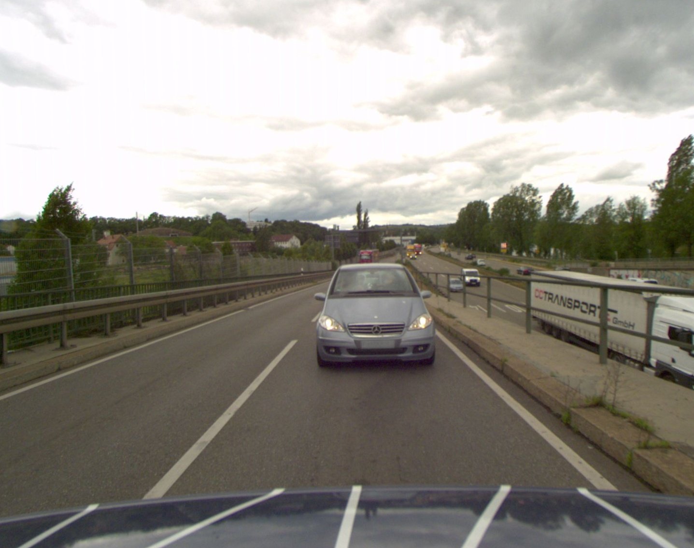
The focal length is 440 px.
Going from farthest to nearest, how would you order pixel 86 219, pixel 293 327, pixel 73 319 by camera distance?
1. pixel 86 219
2. pixel 293 327
3. pixel 73 319

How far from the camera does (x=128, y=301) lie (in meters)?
11.5

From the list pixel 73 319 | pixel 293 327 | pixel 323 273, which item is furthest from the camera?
pixel 323 273

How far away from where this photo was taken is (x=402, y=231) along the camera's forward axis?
70.3 meters

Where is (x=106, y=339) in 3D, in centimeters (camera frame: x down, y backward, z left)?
(135, -921, 496)

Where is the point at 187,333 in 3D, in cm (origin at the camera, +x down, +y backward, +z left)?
(154, -1150, 412)

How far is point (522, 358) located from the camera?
6.60m

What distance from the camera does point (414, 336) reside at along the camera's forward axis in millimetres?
6422

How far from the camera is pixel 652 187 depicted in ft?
203

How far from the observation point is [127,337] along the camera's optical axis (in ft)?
32.7

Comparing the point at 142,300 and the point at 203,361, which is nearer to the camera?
the point at 203,361

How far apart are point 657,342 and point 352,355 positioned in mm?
17318

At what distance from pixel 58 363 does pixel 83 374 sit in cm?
60

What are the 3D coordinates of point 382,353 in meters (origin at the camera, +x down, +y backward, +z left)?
(1.11, -6.13, -0.49)

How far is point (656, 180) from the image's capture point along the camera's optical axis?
203ft

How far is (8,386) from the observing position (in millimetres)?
6067

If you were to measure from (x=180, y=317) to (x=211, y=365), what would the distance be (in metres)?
6.73

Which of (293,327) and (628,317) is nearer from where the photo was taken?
(293,327)

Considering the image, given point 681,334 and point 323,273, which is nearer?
point 681,334

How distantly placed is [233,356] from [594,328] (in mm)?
20912

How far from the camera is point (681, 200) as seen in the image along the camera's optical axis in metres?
58.6

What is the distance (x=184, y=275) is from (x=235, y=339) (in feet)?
20.0

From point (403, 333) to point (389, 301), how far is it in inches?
31.2
